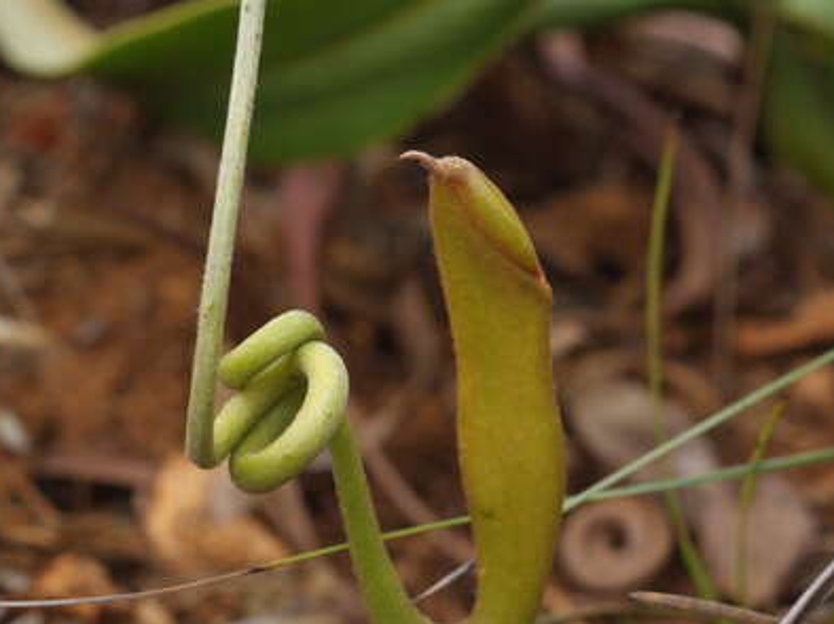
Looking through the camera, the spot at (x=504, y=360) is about 298 millimeters away.
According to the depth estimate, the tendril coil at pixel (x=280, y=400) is 293 millimeters from the camera.
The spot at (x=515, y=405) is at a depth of 301 millimeters.
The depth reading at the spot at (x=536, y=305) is 294 millimeters.
